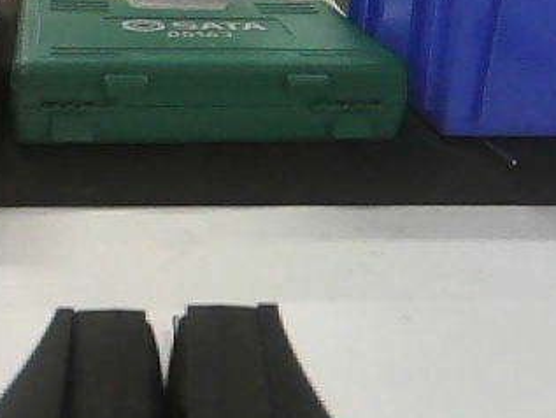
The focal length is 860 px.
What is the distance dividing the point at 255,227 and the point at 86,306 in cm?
17.4

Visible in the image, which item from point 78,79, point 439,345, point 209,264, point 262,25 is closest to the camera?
point 439,345

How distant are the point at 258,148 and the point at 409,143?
138 mm

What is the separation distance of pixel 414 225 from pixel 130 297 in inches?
10.01

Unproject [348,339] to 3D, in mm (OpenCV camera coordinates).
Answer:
(43, 81, 560)

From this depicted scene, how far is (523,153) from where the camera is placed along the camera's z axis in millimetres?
802

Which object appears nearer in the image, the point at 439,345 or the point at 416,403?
the point at 416,403

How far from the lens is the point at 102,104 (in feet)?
2.290

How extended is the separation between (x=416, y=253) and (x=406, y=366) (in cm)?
15.2

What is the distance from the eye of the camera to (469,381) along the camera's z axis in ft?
1.751

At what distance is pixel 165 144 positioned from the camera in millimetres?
733

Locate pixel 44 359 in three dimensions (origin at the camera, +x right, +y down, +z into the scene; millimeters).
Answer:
(-28, 18, 102)

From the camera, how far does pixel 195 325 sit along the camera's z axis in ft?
0.355

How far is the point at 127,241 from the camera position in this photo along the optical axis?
648 mm

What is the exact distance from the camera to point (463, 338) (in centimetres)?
57.6

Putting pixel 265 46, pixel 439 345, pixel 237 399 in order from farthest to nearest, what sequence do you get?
pixel 265 46 > pixel 439 345 > pixel 237 399

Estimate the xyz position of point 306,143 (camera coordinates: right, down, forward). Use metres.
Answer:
(0.024, -0.058, 0.764)

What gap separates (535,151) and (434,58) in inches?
4.78

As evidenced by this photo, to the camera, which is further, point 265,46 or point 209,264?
point 265,46

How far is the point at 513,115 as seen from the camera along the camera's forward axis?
798mm

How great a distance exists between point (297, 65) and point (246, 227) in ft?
0.482

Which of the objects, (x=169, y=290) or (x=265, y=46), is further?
(x=265, y=46)

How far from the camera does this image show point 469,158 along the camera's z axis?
2.574 ft
